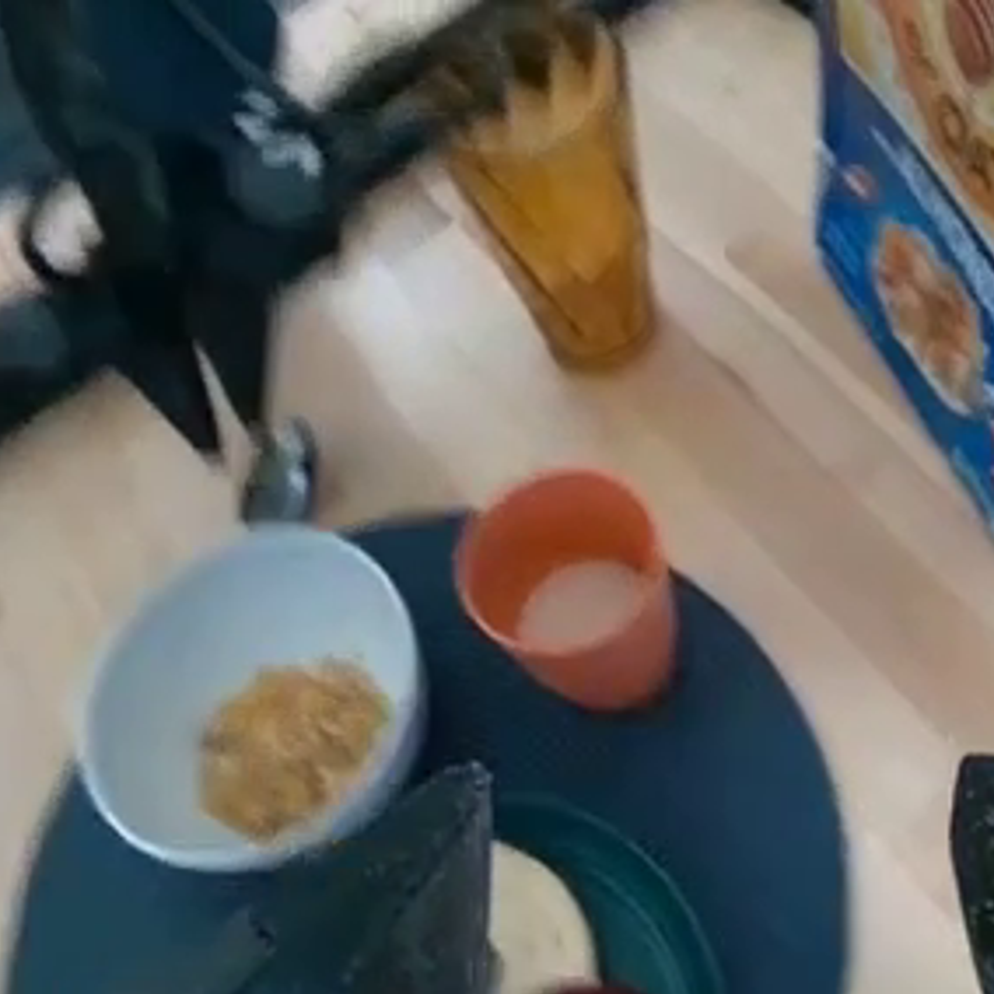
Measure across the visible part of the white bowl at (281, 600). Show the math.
Actual size ~ 15.3 cm
Opposite edges: (92, 799), (408, 619)
Size in the image = sqrt((408 - 92)**2 + (799 - 619)**2) = 364 px
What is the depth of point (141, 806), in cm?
48.1
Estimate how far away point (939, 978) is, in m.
0.442
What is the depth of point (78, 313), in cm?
42.9
